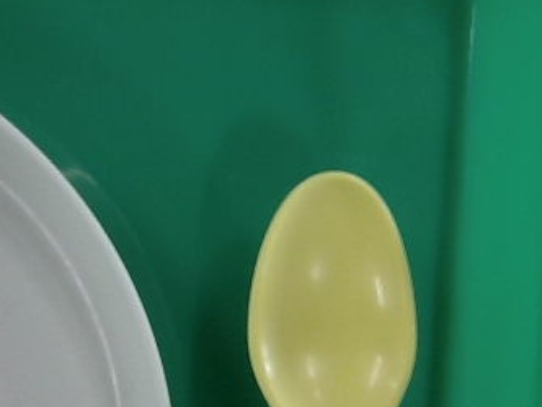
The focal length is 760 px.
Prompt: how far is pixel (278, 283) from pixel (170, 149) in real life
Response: about 0.042 metres

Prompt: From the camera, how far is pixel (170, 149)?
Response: about 0.175 metres

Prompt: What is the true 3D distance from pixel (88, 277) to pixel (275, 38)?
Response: about 0.069 metres

